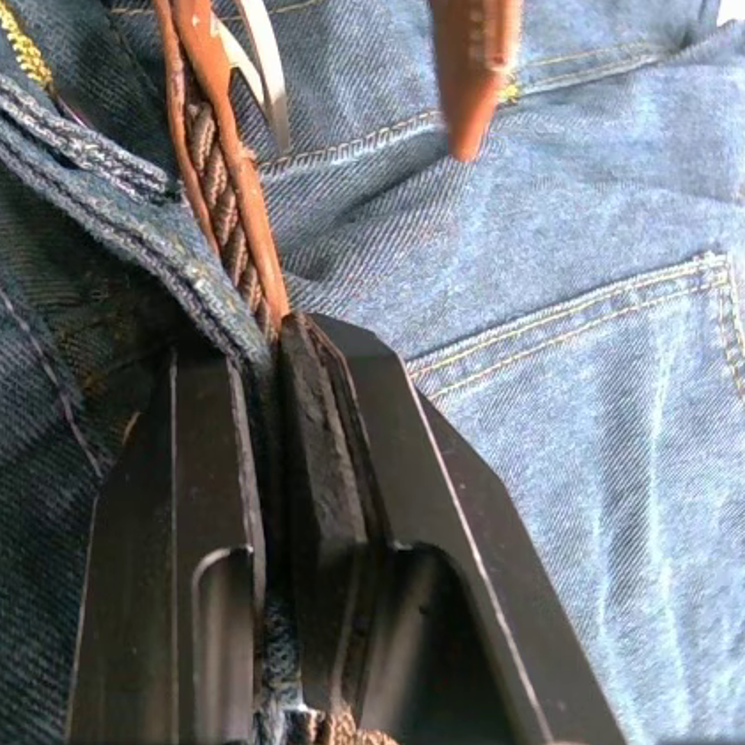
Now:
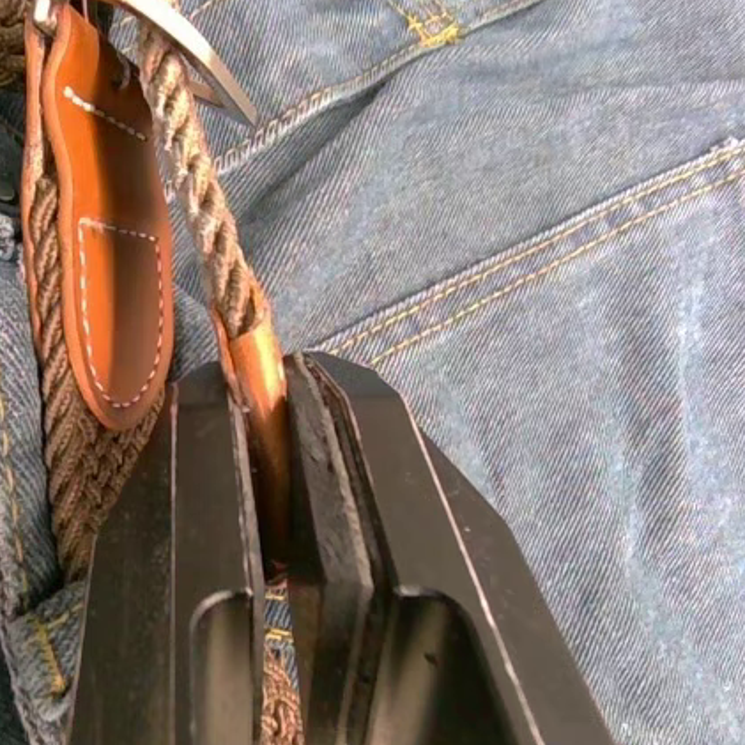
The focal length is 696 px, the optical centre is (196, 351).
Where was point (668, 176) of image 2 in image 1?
[659, 273]
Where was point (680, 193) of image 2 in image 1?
[667, 291]
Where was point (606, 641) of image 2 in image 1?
hidden
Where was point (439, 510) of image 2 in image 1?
on the gripper
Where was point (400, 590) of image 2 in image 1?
on the gripper
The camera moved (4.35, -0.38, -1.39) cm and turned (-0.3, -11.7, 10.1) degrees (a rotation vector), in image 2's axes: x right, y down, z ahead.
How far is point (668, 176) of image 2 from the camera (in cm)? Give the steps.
In image 1: (659, 273)
Lens distortion: small
Corrected for the turn = (659, 273) rotated by (0.3, 11.7, -10.1) degrees = (873, 146)
Parallax in x = 873 - 668 = 205 px
Pixels from centre = 873 - 196 = 677 px
Depth = (focal length * move right - pixels from centre * move ahead) / parallax = (696 * 4.35 - 677 * (-1.39)) / 205 = (3027.6 - (-941.03)) / 205 = 3968.63 / 205 = 19.4 cm
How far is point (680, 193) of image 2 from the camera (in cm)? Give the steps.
In image 1: (667, 291)
Lens distortion: small
Corrected for the turn = (667, 291) rotated by (0.3, 11.7, -10.1) degrees = (888, 165)
Parallax in x = 888 - 680 = 208 px
Pixels from centre = 888 - 196 = 692 px
Depth = (focal length * move right - pixels from centre * move ahead) / parallax = (696 * 4.35 - 692 * (-1.39)) / 208 = (3027.6 - (-961.88)) / 208 = 3989.48 / 208 = 19.2 cm
